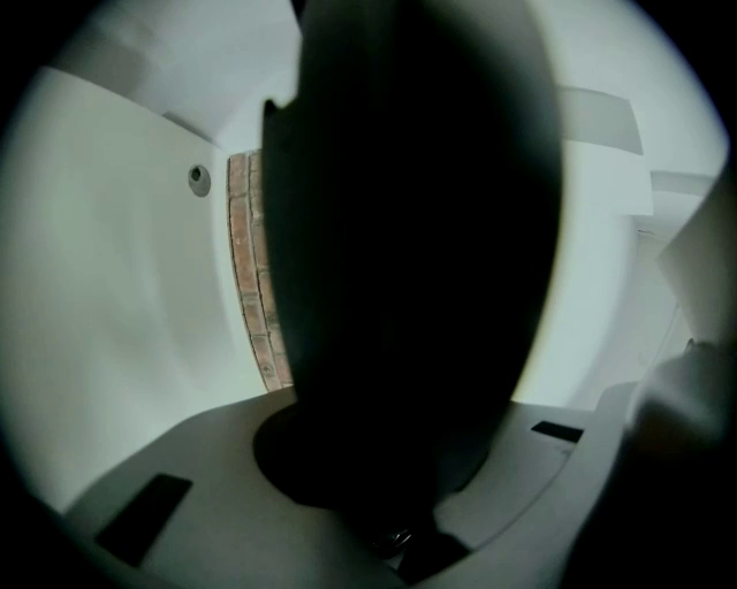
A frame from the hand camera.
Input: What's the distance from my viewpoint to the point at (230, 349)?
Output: 38.7 cm.
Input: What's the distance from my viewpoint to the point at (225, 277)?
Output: 37.3 cm.
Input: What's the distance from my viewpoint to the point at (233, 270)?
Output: 40.4 cm.
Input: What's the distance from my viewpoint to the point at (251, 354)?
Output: 47.6 cm.
